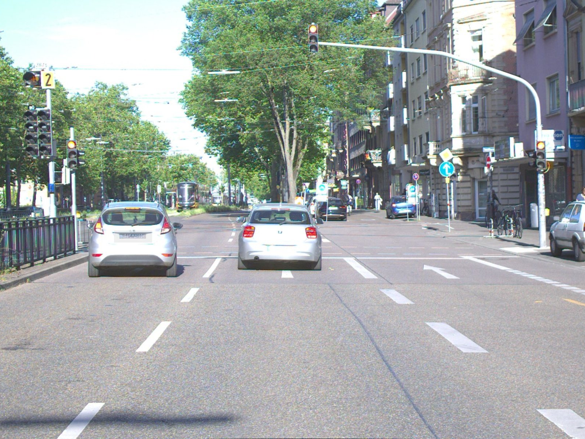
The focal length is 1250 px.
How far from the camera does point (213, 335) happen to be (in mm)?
13847

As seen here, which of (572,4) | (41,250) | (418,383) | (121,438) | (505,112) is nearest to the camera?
(121,438)

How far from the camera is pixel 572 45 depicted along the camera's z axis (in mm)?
47597

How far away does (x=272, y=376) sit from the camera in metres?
10.7

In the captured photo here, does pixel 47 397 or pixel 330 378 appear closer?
pixel 47 397

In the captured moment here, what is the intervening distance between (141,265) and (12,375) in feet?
43.1

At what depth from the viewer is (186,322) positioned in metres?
15.2

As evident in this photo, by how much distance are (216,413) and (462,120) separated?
6668 centimetres

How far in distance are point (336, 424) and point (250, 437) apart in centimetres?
77

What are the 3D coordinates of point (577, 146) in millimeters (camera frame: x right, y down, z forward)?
(10587, -2687, 46549)

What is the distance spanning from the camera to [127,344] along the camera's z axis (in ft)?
42.5

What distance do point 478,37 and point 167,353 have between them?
2408 inches

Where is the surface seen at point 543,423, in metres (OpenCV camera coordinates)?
(1.74, 1.40, 8.67)

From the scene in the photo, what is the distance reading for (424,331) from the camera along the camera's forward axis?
14337mm

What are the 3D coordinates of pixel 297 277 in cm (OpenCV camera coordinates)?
(9, 110, 2396)

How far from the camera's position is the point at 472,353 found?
12.4 m

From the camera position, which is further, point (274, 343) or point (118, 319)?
point (118, 319)

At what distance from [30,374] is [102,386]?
1.00m

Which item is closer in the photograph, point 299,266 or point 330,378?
point 330,378

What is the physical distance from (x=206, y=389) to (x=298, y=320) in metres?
5.41

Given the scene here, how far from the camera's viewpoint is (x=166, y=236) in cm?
2358

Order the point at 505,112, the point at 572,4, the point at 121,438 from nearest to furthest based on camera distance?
the point at 121,438 < the point at 572,4 < the point at 505,112

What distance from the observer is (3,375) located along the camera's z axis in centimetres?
1079
